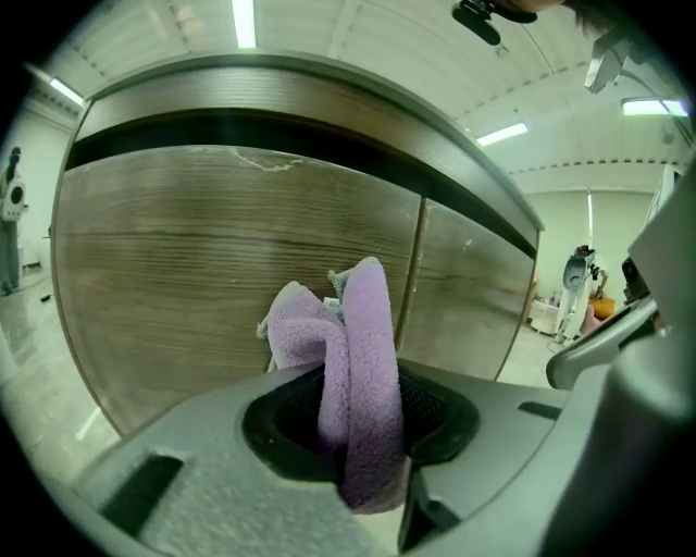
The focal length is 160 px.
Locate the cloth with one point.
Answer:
[359, 369]

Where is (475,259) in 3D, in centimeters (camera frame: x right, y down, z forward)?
(14.8, -2.3, 17.6)

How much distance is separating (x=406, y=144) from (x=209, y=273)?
178 mm

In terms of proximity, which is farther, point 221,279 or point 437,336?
point 437,336

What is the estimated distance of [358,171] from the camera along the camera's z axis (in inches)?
4.34

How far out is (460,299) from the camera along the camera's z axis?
0.178 meters

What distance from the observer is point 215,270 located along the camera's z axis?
88 millimetres

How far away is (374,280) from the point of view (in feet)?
0.330

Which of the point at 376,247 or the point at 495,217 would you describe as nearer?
the point at 376,247

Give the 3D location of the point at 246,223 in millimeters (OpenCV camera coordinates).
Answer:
(-69, -35, 91)

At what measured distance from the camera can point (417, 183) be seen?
5.15 inches

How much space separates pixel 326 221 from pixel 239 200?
0.059m

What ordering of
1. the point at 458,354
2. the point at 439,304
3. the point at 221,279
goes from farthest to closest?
the point at 458,354
the point at 439,304
the point at 221,279

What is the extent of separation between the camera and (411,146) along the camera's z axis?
11.5 cm

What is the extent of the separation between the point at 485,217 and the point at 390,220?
0.152 m

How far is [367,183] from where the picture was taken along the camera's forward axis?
0.373 feet

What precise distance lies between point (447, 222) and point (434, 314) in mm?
98

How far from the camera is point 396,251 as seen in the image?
13.4 cm
